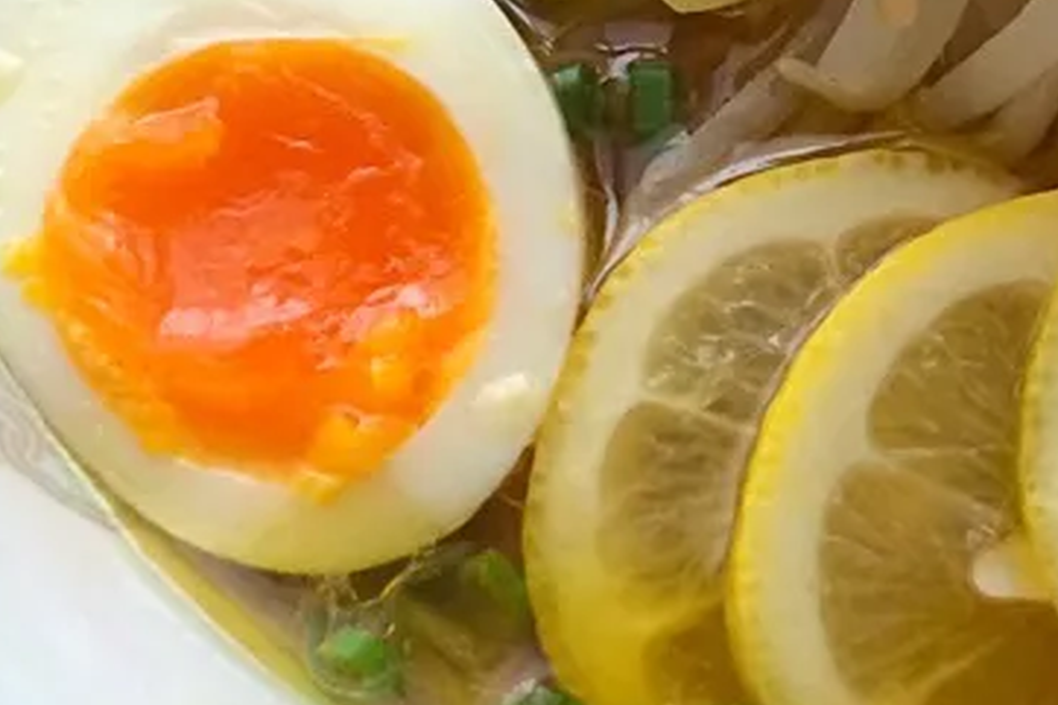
With the gripper opened to 20 millimeters, will the egg yolk @ [267, 255] fit between the fingers?
=> No
Estimate how far from the lens the egg yolk @ [267, 255] is.
=> 258 millimeters
